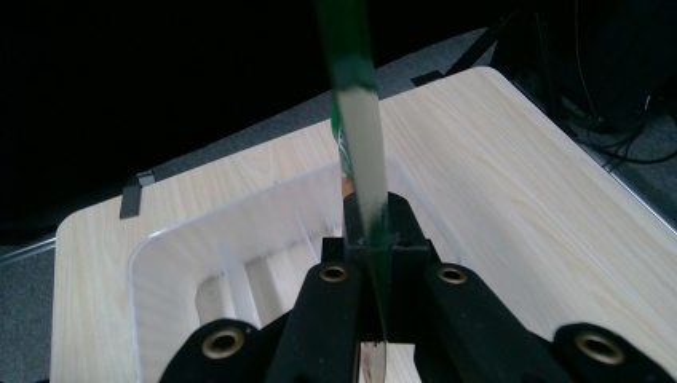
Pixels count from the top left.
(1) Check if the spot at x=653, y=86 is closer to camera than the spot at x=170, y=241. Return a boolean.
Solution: False
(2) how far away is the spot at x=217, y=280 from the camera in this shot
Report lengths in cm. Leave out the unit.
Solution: 35.2
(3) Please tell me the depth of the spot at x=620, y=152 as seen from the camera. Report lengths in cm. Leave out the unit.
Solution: 124.8
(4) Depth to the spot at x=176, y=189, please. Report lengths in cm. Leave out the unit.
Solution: 41.9
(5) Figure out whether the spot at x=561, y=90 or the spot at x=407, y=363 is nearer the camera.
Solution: spot at x=407, y=363
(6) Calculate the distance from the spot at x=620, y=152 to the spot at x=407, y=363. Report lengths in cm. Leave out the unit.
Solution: 138.0
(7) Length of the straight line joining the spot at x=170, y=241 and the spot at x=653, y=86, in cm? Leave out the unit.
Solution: 139.5
